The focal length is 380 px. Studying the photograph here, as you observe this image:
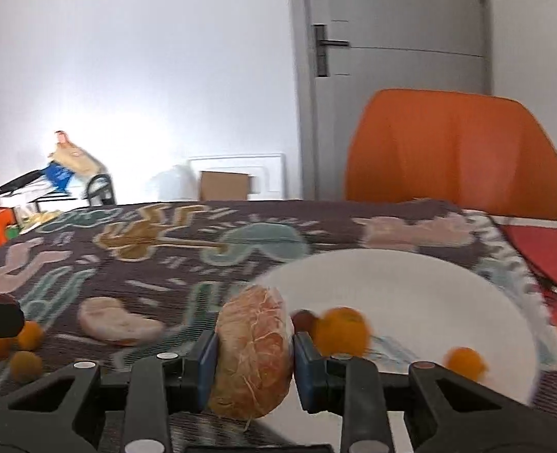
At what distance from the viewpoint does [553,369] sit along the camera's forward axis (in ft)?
0.64

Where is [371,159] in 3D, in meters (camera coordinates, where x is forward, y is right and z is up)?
(0.700, 0.175, 0.126)

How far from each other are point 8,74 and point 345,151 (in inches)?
78.90

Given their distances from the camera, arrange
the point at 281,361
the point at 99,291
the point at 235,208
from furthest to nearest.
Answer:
the point at 235,208, the point at 99,291, the point at 281,361

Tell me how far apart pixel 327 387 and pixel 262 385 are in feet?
0.09

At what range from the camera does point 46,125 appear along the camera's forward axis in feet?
6.07

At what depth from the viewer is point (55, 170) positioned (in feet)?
5.59

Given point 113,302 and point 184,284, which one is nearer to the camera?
point 113,302

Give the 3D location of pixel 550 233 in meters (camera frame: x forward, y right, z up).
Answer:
(0.418, 0.365, -0.004)

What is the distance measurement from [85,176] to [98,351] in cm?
170.5

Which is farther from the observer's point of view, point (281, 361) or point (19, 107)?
point (19, 107)

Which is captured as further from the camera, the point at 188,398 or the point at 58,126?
the point at 58,126

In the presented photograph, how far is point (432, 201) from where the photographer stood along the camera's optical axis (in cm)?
51.9

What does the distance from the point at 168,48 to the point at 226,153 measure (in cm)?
58.3

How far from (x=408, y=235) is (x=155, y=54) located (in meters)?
1.65

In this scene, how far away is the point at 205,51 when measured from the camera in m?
1.60

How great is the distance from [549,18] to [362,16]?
80.0cm

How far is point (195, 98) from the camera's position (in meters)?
1.69

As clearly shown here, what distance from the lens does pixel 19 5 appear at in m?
1.58

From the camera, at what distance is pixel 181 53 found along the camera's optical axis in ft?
5.31

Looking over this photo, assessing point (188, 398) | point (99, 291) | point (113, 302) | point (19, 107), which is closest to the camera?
point (188, 398)

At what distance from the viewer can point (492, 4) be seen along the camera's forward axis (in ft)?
4.16

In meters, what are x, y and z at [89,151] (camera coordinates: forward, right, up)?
(1.870, -1.016, 0.421)
